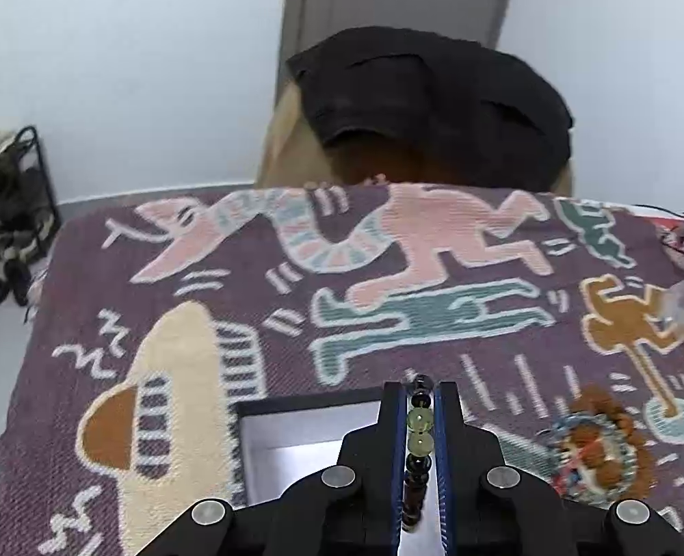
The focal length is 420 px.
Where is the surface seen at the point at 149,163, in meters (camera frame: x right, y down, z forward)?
(-0.819, -0.468, 1.589)

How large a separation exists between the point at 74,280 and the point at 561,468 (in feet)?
1.408

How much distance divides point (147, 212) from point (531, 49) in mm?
1503

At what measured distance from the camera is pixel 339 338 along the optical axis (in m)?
0.331

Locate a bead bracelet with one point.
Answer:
(418, 443)

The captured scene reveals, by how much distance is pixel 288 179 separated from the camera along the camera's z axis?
23.92 inches

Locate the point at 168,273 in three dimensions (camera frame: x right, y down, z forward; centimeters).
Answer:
(-16.2, -0.4, 36.9)

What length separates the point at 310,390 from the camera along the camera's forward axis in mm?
291

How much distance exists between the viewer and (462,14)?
55.75 inches

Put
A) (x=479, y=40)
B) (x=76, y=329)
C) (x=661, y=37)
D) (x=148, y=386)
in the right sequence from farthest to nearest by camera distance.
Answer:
(x=479, y=40), (x=661, y=37), (x=76, y=329), (x=148, y=386)

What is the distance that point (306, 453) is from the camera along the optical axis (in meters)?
0.253

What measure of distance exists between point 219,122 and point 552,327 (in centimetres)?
153.5

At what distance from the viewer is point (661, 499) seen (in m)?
0.218

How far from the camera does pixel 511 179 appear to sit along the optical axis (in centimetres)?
60.2

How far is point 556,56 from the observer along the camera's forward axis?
46.51 inches

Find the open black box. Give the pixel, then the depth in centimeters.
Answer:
[304, 446], 25.6 centimeters

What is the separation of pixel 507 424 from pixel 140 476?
0.846 feet

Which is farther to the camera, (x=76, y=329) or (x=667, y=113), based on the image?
(x=667, y=113)

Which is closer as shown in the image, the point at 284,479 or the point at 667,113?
the point at 284,479
